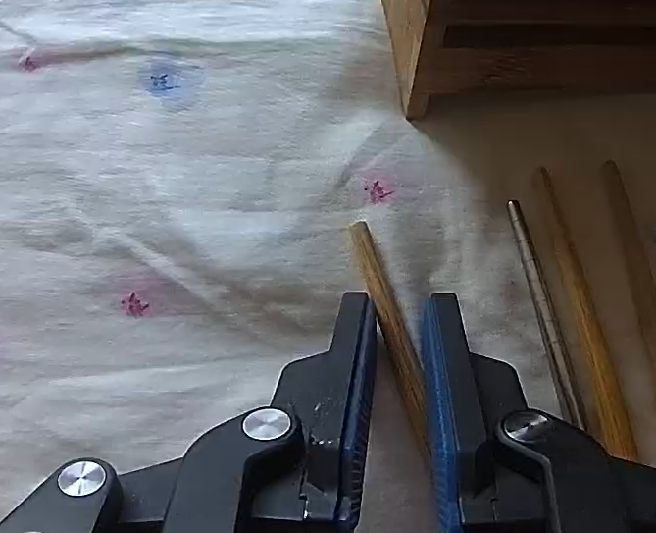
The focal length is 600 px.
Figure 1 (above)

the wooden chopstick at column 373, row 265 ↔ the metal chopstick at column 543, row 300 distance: 1.6 inches.
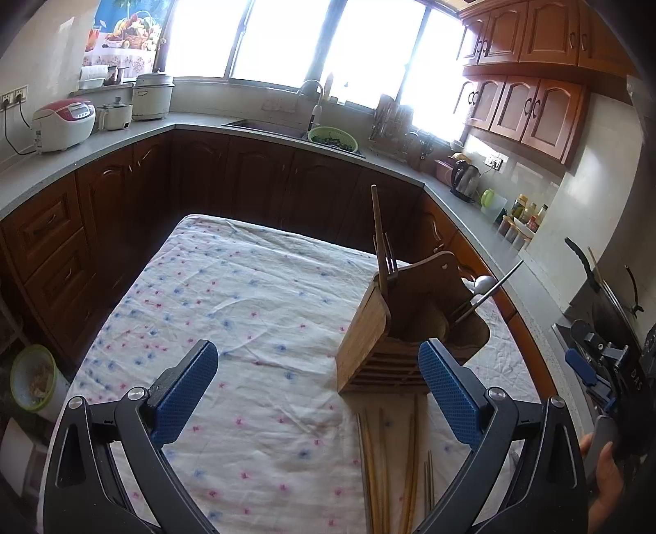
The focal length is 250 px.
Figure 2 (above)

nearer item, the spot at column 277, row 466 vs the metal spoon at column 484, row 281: The spot at column 277, row 466.
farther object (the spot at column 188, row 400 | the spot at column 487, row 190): The spot at column 487, row 190.
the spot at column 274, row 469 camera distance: 7.6 inches.
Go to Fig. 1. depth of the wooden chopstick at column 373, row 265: 5.3 inches.
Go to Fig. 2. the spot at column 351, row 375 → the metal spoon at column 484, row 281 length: 8.1 inches.
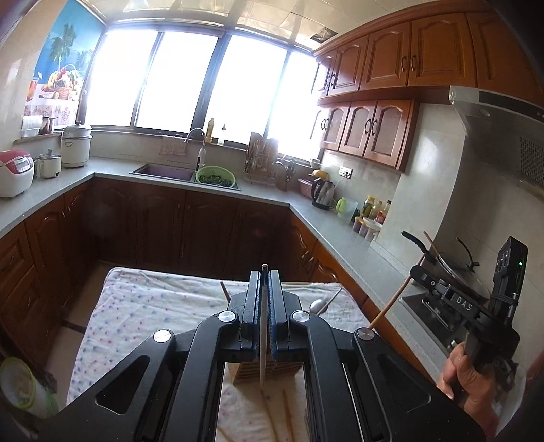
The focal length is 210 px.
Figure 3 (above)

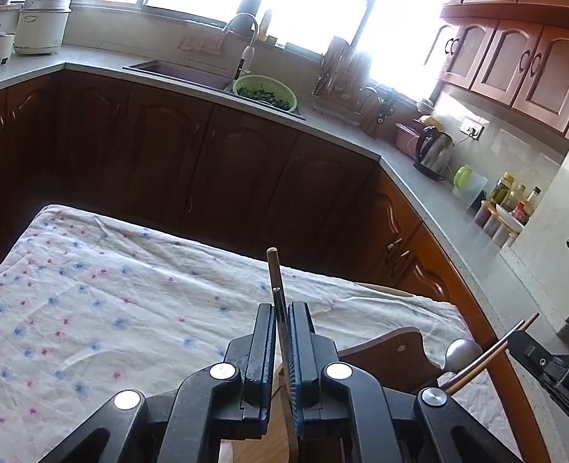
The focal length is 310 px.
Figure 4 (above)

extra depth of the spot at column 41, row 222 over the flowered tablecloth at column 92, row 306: 2.2 inches.
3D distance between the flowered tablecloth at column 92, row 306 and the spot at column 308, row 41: 71.7 inches.
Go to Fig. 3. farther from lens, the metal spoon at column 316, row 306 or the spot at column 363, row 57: The spot at column 363, row 57.
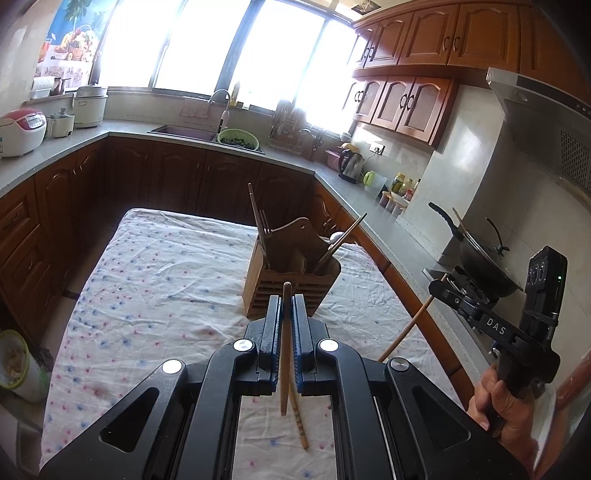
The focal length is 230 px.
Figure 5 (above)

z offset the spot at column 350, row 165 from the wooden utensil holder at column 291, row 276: 48.3 inches.
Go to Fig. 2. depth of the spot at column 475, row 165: 60.0 inches.
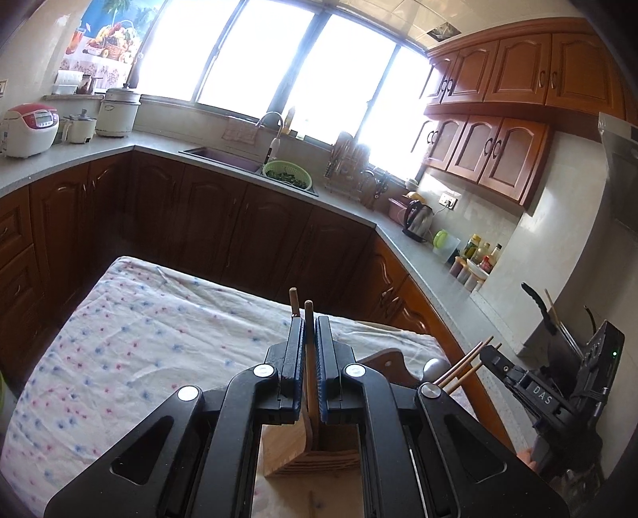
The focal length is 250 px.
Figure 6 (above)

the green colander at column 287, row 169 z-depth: 57.6 inches.
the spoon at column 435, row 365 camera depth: 9.3 inches.
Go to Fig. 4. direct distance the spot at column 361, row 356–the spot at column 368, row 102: 61.3 inches.
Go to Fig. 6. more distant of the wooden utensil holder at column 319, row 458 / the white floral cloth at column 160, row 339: The white floral cloth.
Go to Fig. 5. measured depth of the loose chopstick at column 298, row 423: 10.1 inches.
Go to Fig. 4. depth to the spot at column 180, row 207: 53.0 inches.
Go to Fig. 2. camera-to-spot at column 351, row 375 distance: 10.2 inches.
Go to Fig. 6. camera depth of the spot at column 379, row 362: 7.8 inches.
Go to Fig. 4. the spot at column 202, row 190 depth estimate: 51.6 inches.
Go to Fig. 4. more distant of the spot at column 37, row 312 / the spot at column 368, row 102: The spot at column 368, row 102.
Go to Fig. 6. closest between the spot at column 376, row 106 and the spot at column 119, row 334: The spot at column 119, row 334.
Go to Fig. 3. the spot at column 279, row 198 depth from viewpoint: 60.1 inches.
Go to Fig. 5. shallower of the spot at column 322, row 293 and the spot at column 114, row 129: The spot at column 322, row 293.
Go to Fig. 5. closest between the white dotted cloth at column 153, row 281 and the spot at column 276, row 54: The white dotted cloth at column 153, row 281.
